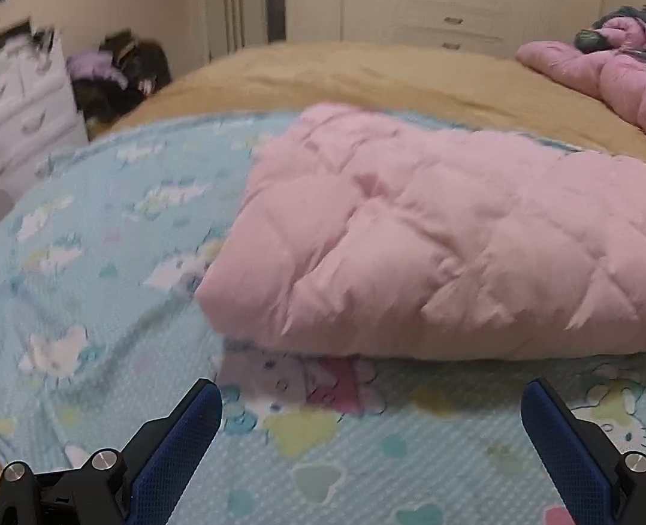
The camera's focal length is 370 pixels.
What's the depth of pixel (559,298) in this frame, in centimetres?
approx. 19.2 centimetres
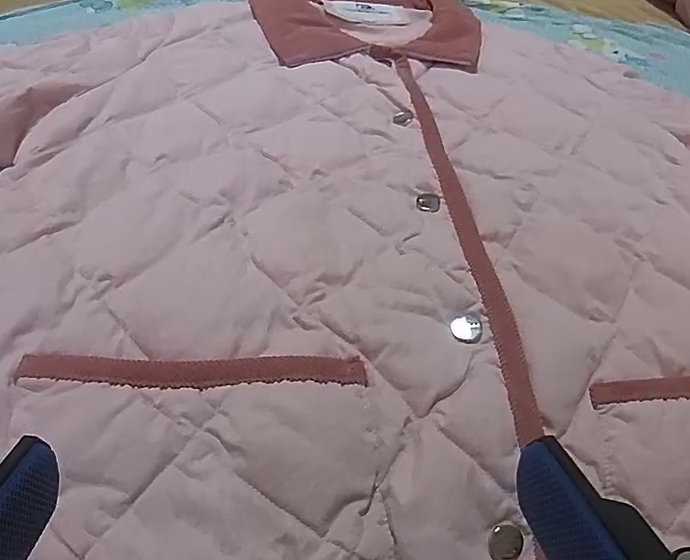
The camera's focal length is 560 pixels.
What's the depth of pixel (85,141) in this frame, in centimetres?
approx. 33.4 centimetres
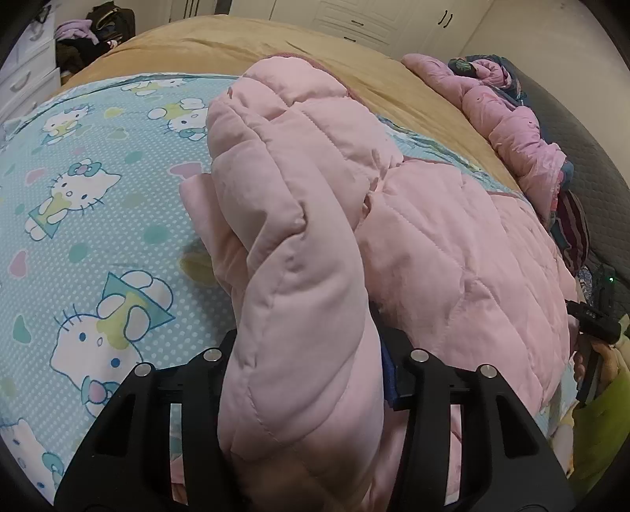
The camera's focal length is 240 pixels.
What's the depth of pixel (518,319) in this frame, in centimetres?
approx. 10.5 centimetres
